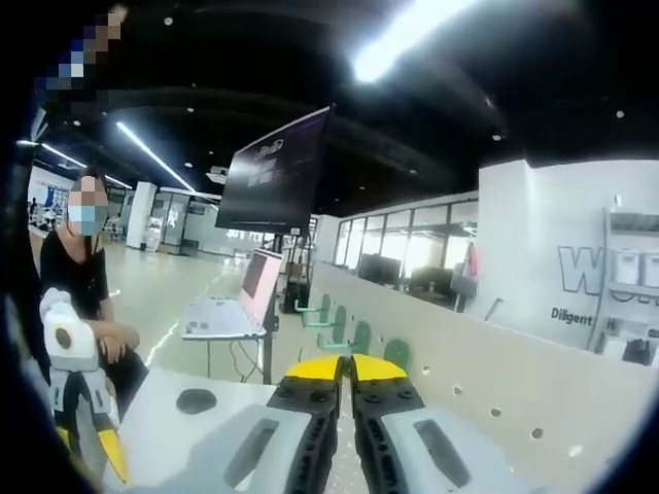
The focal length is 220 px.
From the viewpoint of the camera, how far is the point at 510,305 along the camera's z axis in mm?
1766

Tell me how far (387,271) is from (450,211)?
1.830m

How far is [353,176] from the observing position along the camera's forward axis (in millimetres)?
3824

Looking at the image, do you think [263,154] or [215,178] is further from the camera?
[215,178]

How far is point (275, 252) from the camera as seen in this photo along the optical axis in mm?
688

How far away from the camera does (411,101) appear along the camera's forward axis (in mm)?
1764

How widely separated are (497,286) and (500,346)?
2514 millimetres

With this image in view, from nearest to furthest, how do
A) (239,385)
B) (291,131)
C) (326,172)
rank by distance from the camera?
1. (239,385)
2. (291,131)
3. (326,172)

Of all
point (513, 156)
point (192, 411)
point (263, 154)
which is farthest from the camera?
point (513, 156)

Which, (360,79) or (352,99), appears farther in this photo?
(352,99)

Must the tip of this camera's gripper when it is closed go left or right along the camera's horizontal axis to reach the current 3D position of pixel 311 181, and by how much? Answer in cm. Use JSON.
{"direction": "left", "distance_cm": 8.3}

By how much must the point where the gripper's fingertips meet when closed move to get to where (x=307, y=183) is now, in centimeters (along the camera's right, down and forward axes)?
(-9.3, -21.4, 35.1)

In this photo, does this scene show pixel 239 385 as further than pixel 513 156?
No

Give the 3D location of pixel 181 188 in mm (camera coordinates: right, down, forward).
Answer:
(-4854, -1925, 5037)

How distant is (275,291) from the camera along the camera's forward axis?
616 mm

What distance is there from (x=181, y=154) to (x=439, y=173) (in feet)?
16.367

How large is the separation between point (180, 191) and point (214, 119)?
417.2 cm

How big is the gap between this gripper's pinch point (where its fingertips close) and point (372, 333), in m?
0.044

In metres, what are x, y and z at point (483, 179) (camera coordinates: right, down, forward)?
(1.834, -0.954, 2.299)

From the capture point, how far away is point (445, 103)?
64.34 inches

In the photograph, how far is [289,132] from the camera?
56.3 centimetres

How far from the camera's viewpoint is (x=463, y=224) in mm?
3246

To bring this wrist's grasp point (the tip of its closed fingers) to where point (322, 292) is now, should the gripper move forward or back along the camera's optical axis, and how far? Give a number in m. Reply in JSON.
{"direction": "forward", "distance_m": 0.162}

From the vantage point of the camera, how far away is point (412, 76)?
4.706 feet

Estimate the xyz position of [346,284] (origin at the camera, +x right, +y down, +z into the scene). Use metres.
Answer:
(0.004, 0.034, 0.231)

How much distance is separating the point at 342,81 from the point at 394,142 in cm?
113.5

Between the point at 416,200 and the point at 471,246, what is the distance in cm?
213.8
